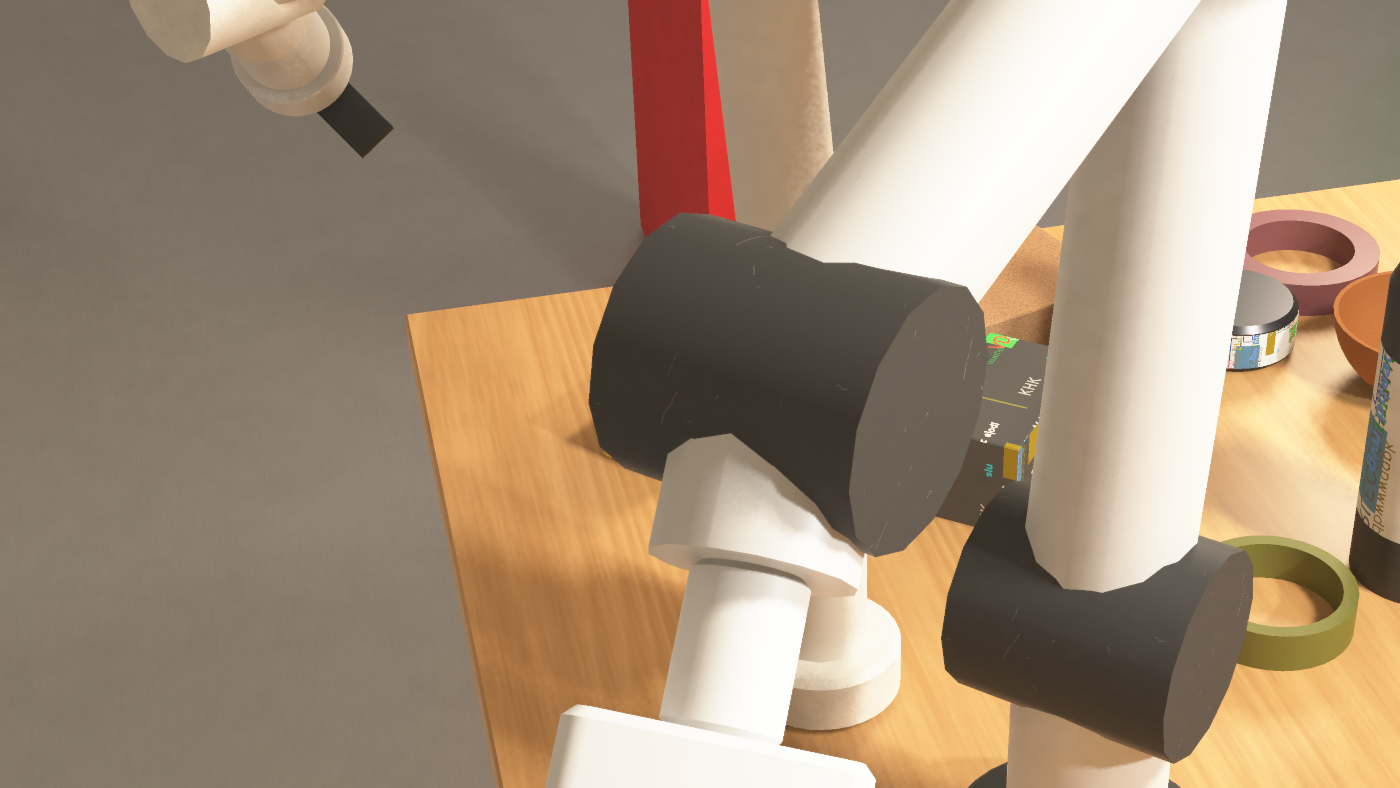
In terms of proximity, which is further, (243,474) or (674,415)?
(243,474)

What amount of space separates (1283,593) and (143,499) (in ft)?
5.271

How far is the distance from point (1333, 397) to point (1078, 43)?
0.725 metres

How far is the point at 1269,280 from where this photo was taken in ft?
4.993

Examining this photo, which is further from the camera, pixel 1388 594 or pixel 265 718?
pixel 265 718

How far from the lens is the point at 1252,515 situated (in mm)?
1357

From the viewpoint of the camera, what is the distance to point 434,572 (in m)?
2.441

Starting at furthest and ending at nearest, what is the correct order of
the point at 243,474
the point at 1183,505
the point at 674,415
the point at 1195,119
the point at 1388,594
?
the point at 243,474 > the point at 1388,594 > the point at 1183,505 > the point at 1195,119 > the point at 674,415

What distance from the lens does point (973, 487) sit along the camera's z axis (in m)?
1.342

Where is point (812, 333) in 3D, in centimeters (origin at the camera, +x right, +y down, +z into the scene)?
(3.7, -2.0, 75.4)

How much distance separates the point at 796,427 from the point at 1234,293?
10.33 inches

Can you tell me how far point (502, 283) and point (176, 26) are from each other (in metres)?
1.914

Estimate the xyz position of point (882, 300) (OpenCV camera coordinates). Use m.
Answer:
(0.061, -0.031, 0.756)

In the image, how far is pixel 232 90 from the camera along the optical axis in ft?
11.498

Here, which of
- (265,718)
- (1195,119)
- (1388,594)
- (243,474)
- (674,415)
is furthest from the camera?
(243,474)

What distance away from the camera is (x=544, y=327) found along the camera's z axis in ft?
5.160

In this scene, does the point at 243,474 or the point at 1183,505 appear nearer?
the point at 1183,505

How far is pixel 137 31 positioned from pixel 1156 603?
3.049 m

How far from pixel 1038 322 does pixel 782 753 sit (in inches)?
29.53

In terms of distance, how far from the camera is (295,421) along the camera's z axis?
106.43 inches

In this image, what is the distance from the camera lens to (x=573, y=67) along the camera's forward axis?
353.1 cm

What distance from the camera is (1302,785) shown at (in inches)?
45.65

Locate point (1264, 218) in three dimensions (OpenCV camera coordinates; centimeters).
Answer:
(40.3, -12.5, 161.8)
